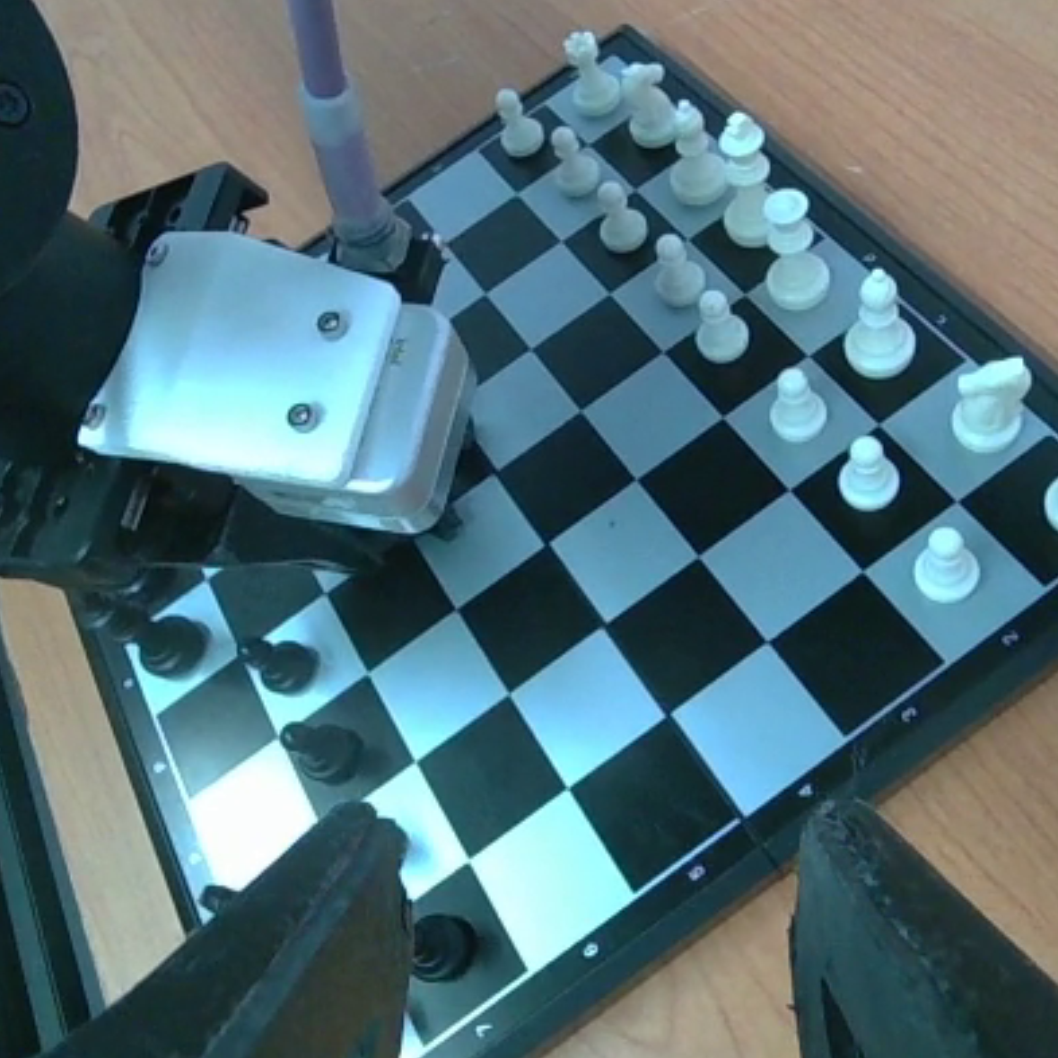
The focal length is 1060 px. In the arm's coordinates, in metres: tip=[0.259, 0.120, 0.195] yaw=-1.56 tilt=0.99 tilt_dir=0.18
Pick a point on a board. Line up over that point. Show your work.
Board: pixel (604, 690)
Where the gripper would land: (792, 1004)
Error right in the image ≈ -0.042 m
Error up in the image ≈ 0.076 m
Image right, in the arm's axes = (cos(yaw), sin(yaw)) = (cos(-1.56), sin(-1.56)) = (0.011, -1.000)
Image up, in the arm's axes = (-sin(yaw), cos(yaw)) = (1.000, 0.011)
Move = error right × image right + error up × image up = -0.042 × (0.011, -1.000) + 0.076 × (1.000, 0.011) = (0.076, 0.043) m
Goal = tip + move = (0.259, 0.120) + (0.076, 0.043) = (0.335, 0.163) m
Distance to move = √(0.076² + 0.043²) = 0.087 m
Lined up to begin with (within 0.02 m)? 0.087 ≥ 0.02, so no
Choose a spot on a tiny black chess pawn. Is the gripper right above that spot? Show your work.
Tiny black chess pawn: pixel (289, 663)
Where the gripper would land: (792, 1004)
Error right in the image ≈ -0.136 m
Error up in the image ≈ 0.089 m
Image right, in the arm's axes = (cos(yaw), sin(yaw)) = (cos(-1.56), sin(-1.56)) = (0.011, -1.000)
Image up, in the arm's axes = (-sin(yaw), cos(yaw)) = (1.000, 0.011)
Move = error right × image right + error up × image up = -0.136 × (0.011, -1.000) + 0.089 × (1.000, 0.011) = (0.088, 0.137) m
Goal = tip + move = (0.259, 0.120) + (0.088, 0.137) = (0.347, 0.257) m
Distance to move = √(0.088² + 0.137²) = 0.163 m
Lined up (within 0.02 m)? 0.163 ≥ 0.02, so no
